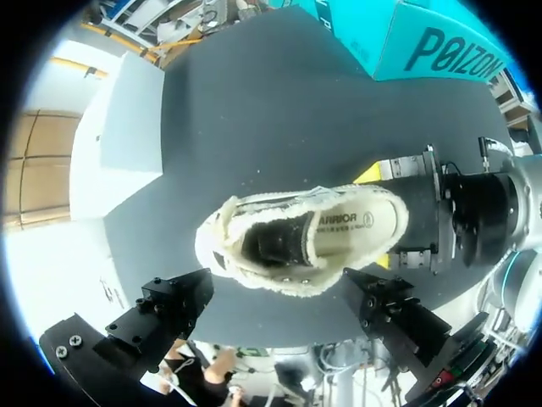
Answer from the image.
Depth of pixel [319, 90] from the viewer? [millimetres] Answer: 209
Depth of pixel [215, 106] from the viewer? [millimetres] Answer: 250
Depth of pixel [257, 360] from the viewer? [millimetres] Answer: 1127
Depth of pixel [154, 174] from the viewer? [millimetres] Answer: 268
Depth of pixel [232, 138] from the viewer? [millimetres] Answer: 246
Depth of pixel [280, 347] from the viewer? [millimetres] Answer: 249
